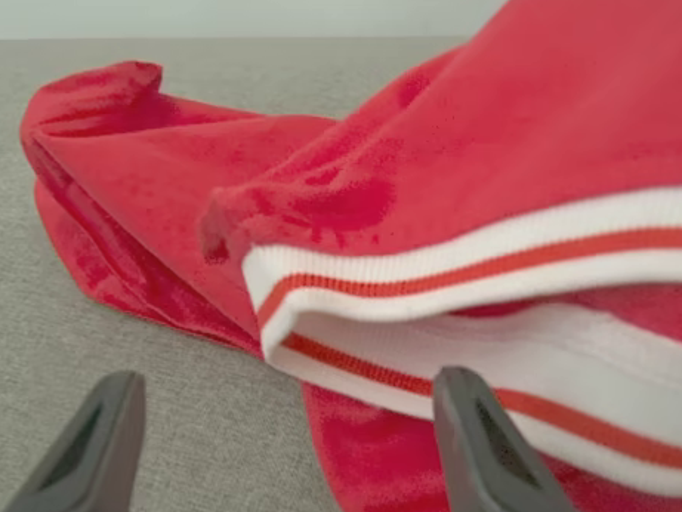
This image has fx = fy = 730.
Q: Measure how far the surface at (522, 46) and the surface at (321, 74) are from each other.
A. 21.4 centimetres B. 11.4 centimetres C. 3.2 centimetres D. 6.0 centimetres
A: A
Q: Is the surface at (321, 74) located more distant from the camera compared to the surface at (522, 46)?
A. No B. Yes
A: B
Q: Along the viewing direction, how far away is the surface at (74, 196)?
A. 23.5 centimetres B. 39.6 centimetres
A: A
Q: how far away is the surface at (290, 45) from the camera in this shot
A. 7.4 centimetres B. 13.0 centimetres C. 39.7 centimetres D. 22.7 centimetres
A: C
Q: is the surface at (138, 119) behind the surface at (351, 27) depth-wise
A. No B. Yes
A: A
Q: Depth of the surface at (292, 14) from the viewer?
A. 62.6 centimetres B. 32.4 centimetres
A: A
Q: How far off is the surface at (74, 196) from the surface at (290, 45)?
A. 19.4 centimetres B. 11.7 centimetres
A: A
